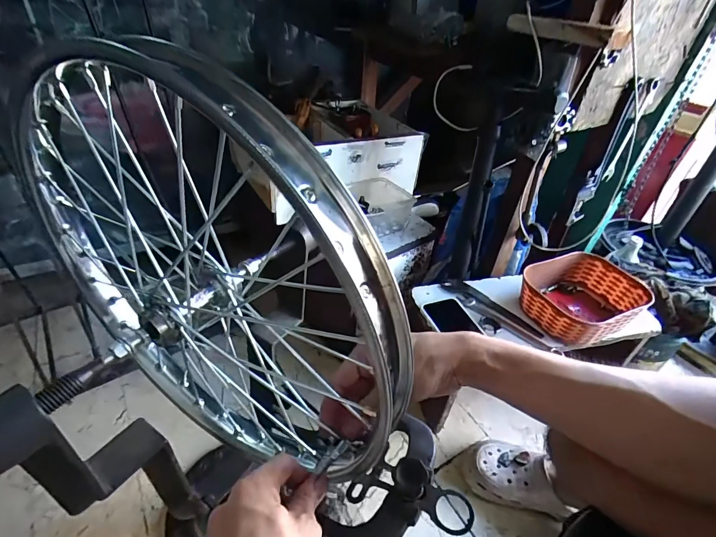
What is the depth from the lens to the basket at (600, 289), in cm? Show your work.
Edge pixels: (519, 297), (654, 297)
True size across the view ≈ 25.4 cm
Apparent size = 654 - 519 = 135 px
Focal length ≈ 380 px
Distance = focal length * true size / apparent size = 380 * 25.4 / 135 = 71.5 cm
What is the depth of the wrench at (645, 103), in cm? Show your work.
Edge pixels: (650, 79), (606, 181)
True size across the view ≈ 20.8 cm
Apparent size = sqrt((650 - 606)^2 + (181 - 79)^2) = 111 px
Distance = focal length * true size / apparent size = 380 * 20.8 / 111 = 71.2 cm
